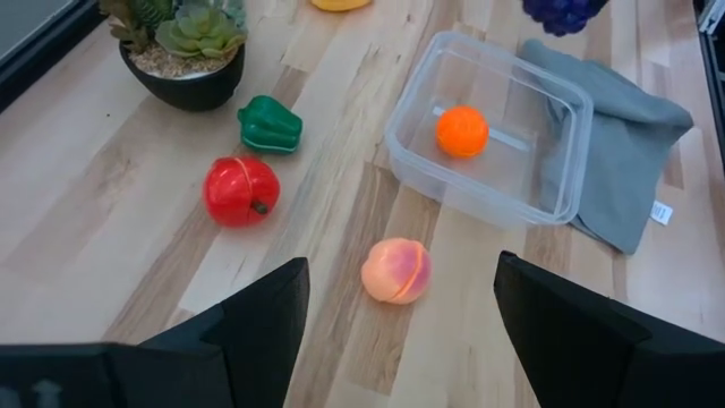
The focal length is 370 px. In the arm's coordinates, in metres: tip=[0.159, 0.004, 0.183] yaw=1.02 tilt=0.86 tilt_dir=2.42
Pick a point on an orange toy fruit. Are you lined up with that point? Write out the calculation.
Orange toy fruit: pixel (461, 129)
Going straight down, the gripper lands at: (330, 353)
Gap right in the picture ≈ 0.112 m
Gap up in the picture ≈ 0.199 m
Picture right, in the arm's axes = (cos(yaw), sin(yaw)) = (cos(1.02), sin(1.02)) = (0.523, 0.852)
Picture up, in the arm's axes = (-sin(yaw), cos(yaw)) = (-0.852, 0.523)
Move = gap right * picture right + gap up * picture up = 0.112 * (0.523, 0.852) + 0.199 * (-0.852, 0.523) = (-0.111, 0.200) m
Goal = tip + move = (0.159, 0.004) + (-0.111, 0.200) = (0.048, 0.204) m
Distance to move = sqrt((-0.111)^2 + 0.200^2) = 0.229 m
Lined up (within 0.02 m)? 0.229 >= 0.02, so no
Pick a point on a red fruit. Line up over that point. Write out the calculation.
Red fruit: pixel (240, 183)
Going straight down, the gripper lands at: (330, 353)
Gap right in the picture ≈ -0.079 m
Gap up in the picture ≈ 0.113 m
Picture right, in the arm's axes = (cos(yaw), sin(yaw)) = (cos(1.02), sin(1.02)) = (0.523, 0.852)
Picture up, in the arm's axes = (-sin(yaw), cos(yaw)) = (-0.852, 0.523)
Move = gap right * picture right + gap up * picture up = -0.079 * (0.523, 0.852) + 0.113 * (-0.852, 0.523) = (-0.138, -0.008) m
Goal = tip + move = (0.159, 0.004) + (-0.138, -0.008) = (0.021, -0.004) m
Distance to move = sqrt((-0.138)^2 + (-0.008)^2) = 0.138 m
Lined up to begin with (within 0.02 m)? 0.138 >= 0.02, so no
